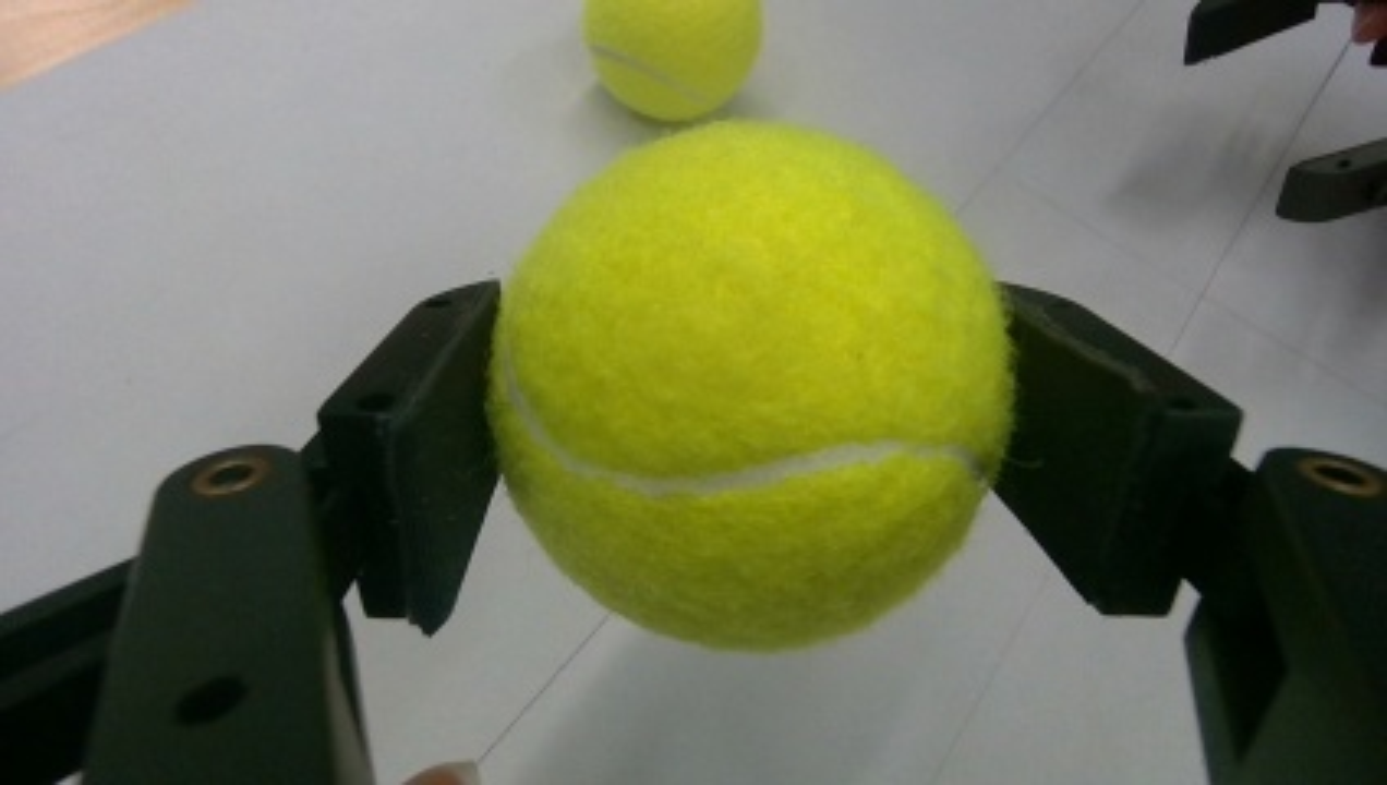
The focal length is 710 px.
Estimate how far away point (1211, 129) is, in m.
0.324
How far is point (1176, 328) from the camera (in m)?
0.267
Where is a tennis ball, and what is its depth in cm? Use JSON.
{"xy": [747, 394], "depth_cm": 7.4}
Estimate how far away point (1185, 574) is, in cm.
8.0
